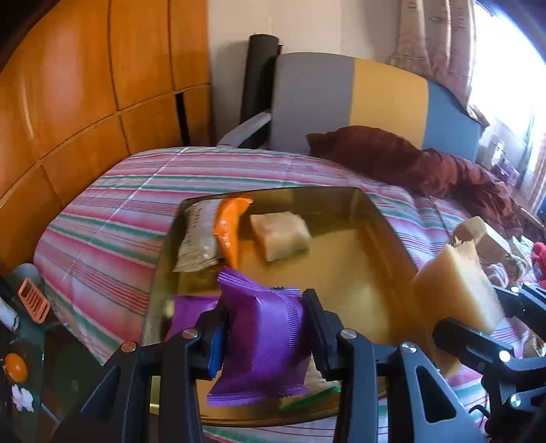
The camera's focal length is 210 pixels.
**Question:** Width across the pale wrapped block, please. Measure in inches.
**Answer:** approximately 2.8 inches

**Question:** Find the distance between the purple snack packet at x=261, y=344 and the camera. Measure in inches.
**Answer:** approximately 3.1 inches

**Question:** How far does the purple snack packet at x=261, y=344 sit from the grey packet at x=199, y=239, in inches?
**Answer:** approximately 6.7 inches

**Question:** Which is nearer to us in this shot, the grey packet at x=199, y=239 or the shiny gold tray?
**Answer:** the grey packet

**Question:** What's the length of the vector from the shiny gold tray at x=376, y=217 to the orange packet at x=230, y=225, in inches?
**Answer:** approximately 7.8 inches

